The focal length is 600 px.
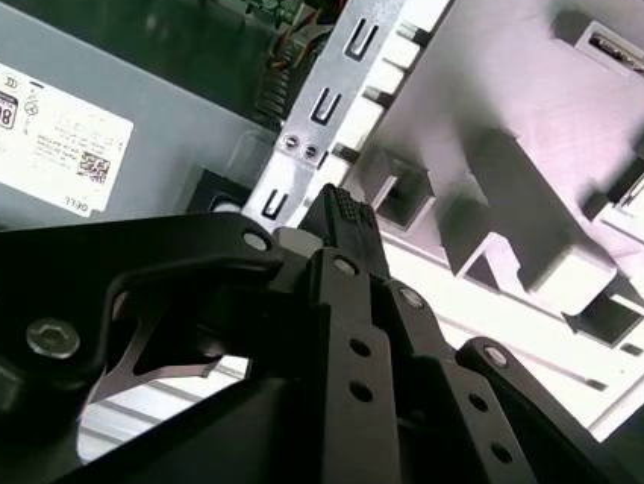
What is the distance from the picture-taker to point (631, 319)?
1.280 feet

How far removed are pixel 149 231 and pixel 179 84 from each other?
0.11 metres

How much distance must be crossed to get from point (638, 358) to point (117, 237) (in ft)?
1.52

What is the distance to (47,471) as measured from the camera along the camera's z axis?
0.07 m

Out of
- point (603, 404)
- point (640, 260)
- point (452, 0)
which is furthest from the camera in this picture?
point (603, 404)

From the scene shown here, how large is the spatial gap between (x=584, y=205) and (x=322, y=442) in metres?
0.36

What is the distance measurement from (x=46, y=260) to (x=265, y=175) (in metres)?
0.12

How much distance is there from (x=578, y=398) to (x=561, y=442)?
42.2 cm

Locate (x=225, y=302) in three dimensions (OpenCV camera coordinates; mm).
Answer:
(-18, 11, 111)

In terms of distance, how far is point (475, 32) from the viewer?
0.34 meters

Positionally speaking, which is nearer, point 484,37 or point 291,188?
point 291,188

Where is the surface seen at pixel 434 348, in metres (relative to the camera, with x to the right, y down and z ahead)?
(0.021, 0.020, 0.114)

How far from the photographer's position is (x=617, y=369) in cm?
46.6

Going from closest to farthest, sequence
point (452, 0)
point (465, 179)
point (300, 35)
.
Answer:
point (300, 35), point (452, 0), point (465, 179)

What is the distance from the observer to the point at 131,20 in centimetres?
23.0

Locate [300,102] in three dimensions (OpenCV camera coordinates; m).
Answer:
(-0.007, -0.042, 0.184)

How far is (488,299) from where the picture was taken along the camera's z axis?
433 mm

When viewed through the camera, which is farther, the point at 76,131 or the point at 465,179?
the point at 465,179

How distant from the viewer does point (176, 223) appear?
11.0cm

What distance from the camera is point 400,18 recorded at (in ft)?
0.57

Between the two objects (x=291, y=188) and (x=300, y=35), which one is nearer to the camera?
(x=291, y=188)

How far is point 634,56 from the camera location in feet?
1.04
